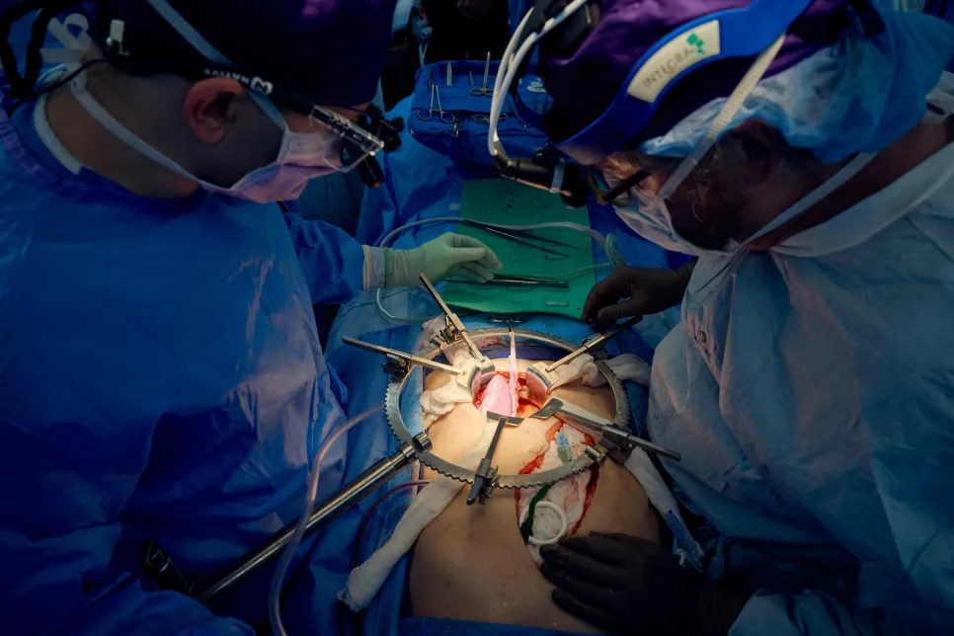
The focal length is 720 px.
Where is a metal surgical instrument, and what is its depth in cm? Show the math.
Location: (594, 344)
Opposite edges: (546, 370), (641, 316)
Size in the image = √((641 - 546)² + (370 - 316)²) = 109 px
True size ≈ 13.7 cm
Distance from the camera = focal length × true size / size in the image = 720 × 13.7 / 109 = 90.5 cm
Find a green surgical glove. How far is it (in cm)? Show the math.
Location: (440, 262)
Opposite edges: (384, 267), (496, 256)
Size in the image = √((496 - 384)² + (267 - 256)²) = 113 px
True size ≈ 15.7 cm
Distance from the camera = focal length × true size / size in the image = 720 × 15.7 / 113 = 100.0 cm
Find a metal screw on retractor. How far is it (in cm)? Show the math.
Location: (605, 430)
Opposite edges: (544, 404), (680, 459)
Size in the image = √((680 - 544)² + (459 - 404)²) = 147 px
True size ≈ 16.3 cm
Distance from the camera = focal length × true size / size in the image = 720 × 16.3 / 147 = 79.8 cm
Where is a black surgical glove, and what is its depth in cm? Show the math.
Location: (635, 293)
Opposite edges: (583, 311), (691, 274)
Size in the image = √((691 - 583)² + (311 - 274)²) = 114 px
True size ≈ 15.0 cm
Distance from the camera = focal length × true size / size in the image = 720 × 15.0 / 114 = 94.7 cm
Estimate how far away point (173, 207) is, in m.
0.647
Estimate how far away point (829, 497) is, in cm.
64.4
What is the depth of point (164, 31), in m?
0.542
